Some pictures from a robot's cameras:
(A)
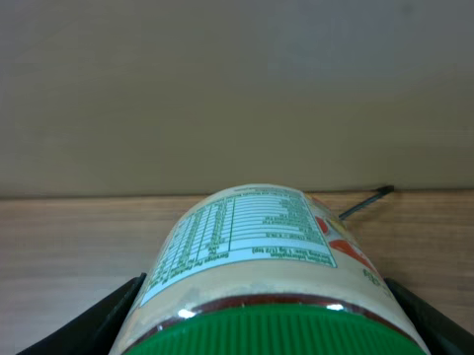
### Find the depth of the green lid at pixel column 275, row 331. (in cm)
5.2

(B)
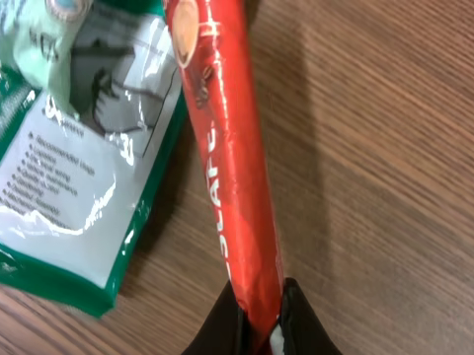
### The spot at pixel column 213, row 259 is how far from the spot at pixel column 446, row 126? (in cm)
11.7

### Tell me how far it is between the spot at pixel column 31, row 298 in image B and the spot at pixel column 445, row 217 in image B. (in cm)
19.0

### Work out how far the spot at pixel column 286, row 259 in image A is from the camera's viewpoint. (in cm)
6.6

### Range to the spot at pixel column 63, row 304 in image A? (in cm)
34.6

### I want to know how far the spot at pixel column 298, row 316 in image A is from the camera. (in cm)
5.4

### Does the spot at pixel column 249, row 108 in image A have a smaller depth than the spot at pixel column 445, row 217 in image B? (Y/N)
N

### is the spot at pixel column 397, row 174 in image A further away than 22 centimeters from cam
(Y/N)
Y

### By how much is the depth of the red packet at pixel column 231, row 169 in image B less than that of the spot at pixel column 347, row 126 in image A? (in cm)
18.8

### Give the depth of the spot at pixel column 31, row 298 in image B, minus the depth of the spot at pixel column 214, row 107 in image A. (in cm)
-10.5

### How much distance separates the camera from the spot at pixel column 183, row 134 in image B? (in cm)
14.2

